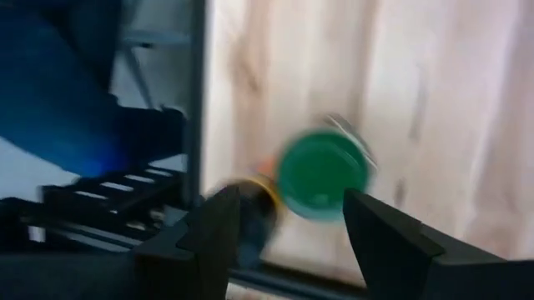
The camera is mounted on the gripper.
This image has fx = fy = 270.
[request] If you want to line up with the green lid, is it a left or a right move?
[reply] right
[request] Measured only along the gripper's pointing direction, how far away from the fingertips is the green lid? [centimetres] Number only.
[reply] 1.9
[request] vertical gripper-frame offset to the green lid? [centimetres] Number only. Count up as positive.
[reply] 0.5
